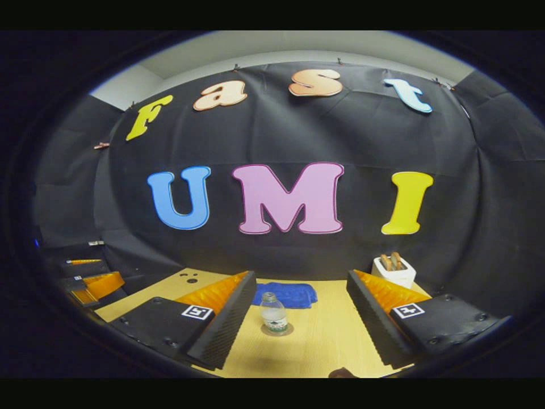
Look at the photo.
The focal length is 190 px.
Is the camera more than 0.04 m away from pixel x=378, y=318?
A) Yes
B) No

A)

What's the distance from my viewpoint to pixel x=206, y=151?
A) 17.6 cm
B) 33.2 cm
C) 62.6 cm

C)

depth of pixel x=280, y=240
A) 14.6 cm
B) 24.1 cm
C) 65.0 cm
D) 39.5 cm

C)

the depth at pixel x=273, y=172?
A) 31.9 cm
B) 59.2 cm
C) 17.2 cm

B)

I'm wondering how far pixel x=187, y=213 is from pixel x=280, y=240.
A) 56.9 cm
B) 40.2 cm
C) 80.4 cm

B)

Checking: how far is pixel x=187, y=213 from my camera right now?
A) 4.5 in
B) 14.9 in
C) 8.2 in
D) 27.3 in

D)

